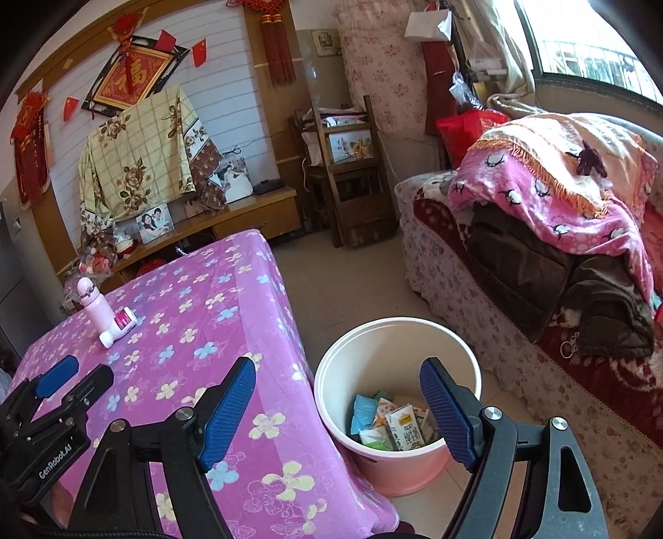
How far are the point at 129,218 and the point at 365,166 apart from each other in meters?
1.613

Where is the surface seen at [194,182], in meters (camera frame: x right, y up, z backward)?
(-0.835, 0.670, -1.257)

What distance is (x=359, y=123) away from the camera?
1251 millimetres

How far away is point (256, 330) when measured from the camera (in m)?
0.394

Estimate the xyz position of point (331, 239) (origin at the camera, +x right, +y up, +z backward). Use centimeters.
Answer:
(-1.8, 38.0, -171.5)

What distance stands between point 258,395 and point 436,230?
0.615 m

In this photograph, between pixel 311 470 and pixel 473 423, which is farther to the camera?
pixel 311 470

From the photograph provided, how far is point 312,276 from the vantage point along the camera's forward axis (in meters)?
1.366

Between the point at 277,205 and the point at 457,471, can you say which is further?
the point at 277,205

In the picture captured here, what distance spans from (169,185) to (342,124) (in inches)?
45.44

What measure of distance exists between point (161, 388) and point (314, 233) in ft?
5.454

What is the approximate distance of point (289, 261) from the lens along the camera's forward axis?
156.9 cm

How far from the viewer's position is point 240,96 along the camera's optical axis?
1269 mm

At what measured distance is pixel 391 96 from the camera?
1.212m

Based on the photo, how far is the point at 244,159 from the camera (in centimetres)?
151.6

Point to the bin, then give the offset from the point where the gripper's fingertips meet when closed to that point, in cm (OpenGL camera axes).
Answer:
(332,369), offset (-0.5, -9.4, -30.6)

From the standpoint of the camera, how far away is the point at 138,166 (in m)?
1.119

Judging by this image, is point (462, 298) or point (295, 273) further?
point (295, 273)
